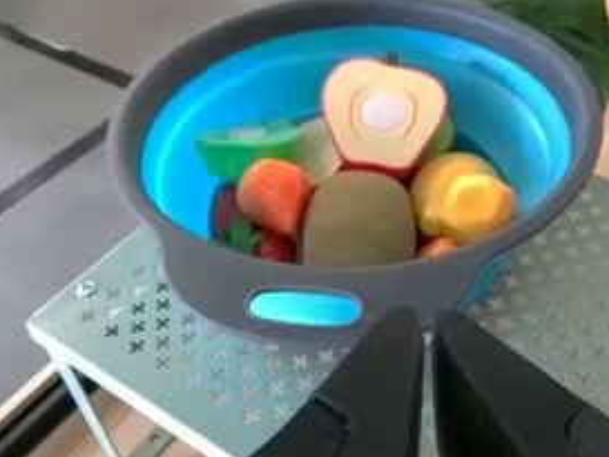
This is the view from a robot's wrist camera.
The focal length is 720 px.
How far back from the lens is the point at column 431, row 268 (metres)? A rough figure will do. 0.22 metres
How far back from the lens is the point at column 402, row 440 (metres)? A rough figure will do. 0.07 metres
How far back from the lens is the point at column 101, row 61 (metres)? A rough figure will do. 2.50 metres
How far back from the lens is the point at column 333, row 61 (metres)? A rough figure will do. 0.37 metres
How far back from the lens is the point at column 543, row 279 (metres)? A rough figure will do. 0.32 metres
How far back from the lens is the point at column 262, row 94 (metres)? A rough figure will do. 0.36 metres
